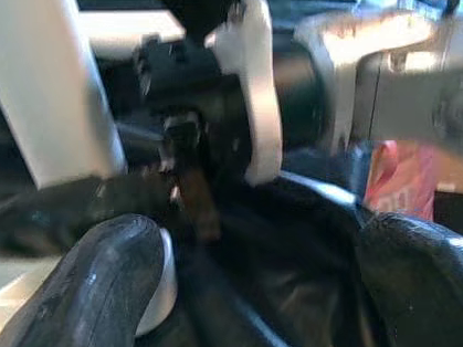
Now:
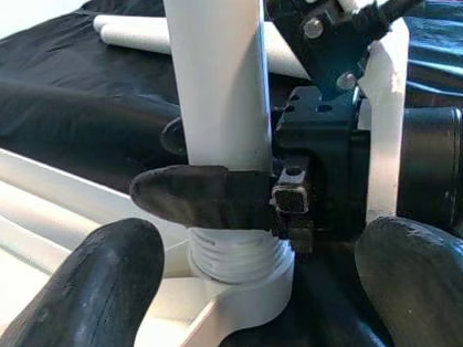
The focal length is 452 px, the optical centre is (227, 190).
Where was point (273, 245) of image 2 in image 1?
hidden
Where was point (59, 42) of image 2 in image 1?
out of view
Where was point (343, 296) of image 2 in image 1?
[223, 284]
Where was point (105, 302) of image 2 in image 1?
on the gripper
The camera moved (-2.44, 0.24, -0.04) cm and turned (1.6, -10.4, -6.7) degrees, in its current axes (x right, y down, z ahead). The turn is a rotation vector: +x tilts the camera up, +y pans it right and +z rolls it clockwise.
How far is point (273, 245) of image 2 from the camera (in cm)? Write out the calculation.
Same point in image 1: hidden, so can't triangulate
Depth: about 19.6 cm
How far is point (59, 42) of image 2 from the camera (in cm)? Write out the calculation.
Same point in image 1: out of view, so can't triangulate
Depth: about 60.2 cm
